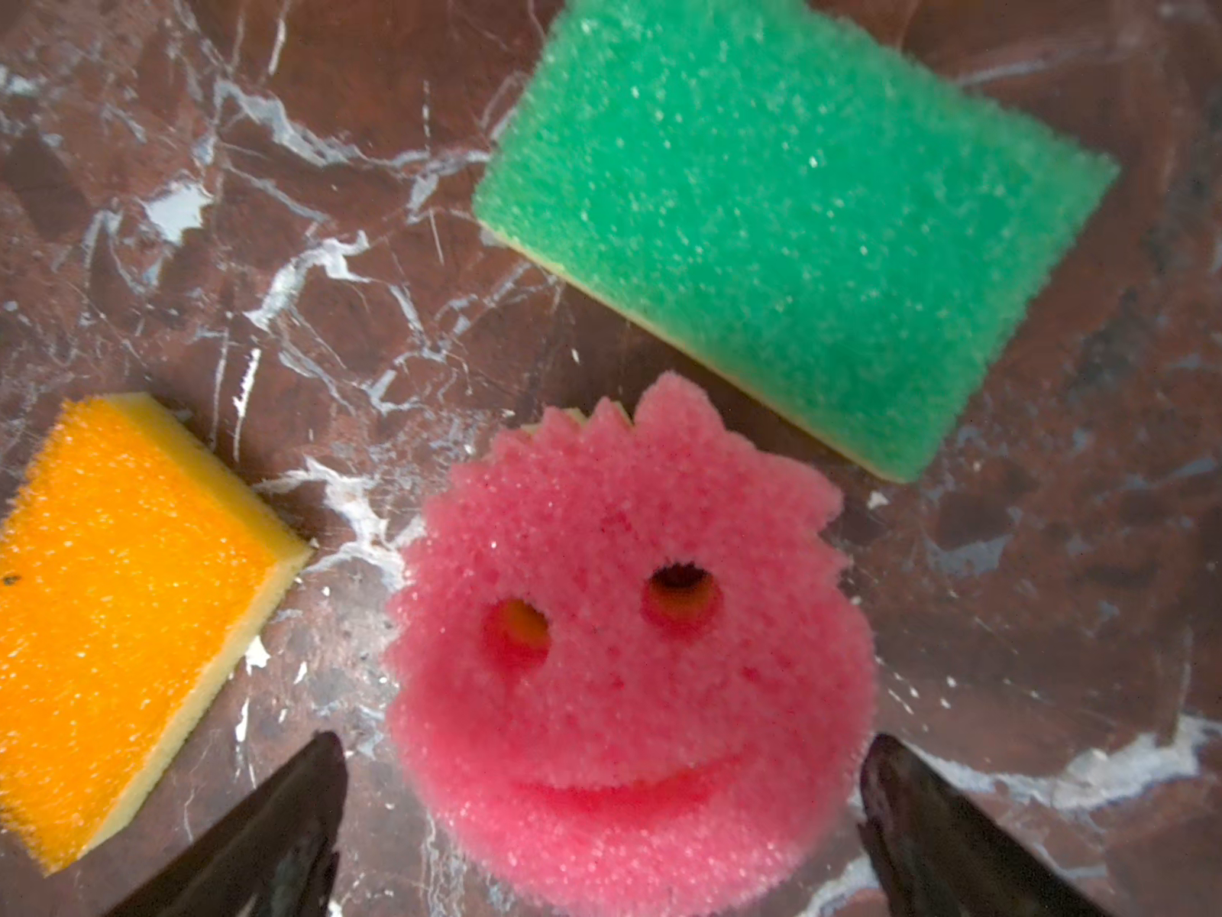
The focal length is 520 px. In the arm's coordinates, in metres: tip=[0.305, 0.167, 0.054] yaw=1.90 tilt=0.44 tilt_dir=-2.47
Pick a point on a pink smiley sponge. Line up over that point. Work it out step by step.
Pink smiley sponge: at (628, 635)
Where the gripper would land: (609, 730)
Offset right in the picture ≈ 0.004 m
Offset up in the picture ≈ 0.018 m
Picture right, in the arm's axes = (cos(yaw), sin(yaw)) = (cos(1.90), sin(1.90)) = (-0.323, 0.946)
Picture up, in the arm's axes = (-sin(yaw), cos(yaw)) = (-0.946, -0.323)
Move = offset right · picture right + offset up · picture up = 0.004 · (-0.323, 0.946) + 0.018 · (-0.946, -0.323) = (-0.018, -0.002) m
Goal = tip + move = (0.305, 0.167) + (-0.018, -0.002) = (0.287, 0.165) m
Distance to move = √((-0.018)² + (-0.002)²) = 0.018 m
Lined up before the move (within 0.02 m)? 0.018 < 0.02, so yes
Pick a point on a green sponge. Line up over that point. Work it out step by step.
Green sponge: at (787, 215)
Where the gripper would land: (609, 730)
Offset right in the picture ≈ 0.036 m
Offset up in the picture ≈ 0.098 m
Picture right, in the arm's axes = (cos(yaw), sin(yaw)) = (cos(1.90), sin(1.90)) = (-0.323, 0.946)
Picture up, in the arm's axes = (-sin(yaw), cos(yaw)) = (-0.946, -0.323)
Move = offset right · picture right + offset up · picture up = 0.036 · (-0.323, 0.946) + 0.098 · (-0.946, -0.323) = (-0.104, 0.002) m
Goal = tip + move = (0.305, 0.167) + (-0.104, 0.002) = (0.201, 0.169) m
Distance to move = √((-0.104)² + 0.002²) = 0.104 m
Lined up before the move (within 0.02 m)? 0.104 ≥ 0.02, so no
